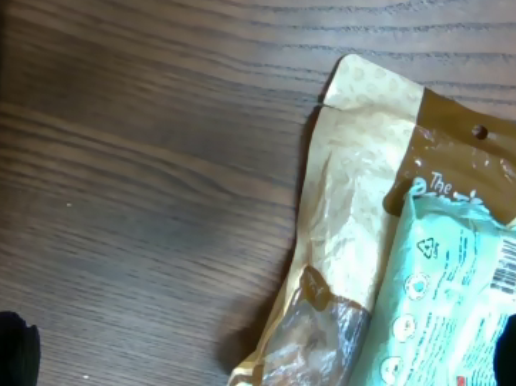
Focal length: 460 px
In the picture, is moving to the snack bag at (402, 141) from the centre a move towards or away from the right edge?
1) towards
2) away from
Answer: 1) towards
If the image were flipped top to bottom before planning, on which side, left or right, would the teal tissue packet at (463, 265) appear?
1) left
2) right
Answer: 2) right
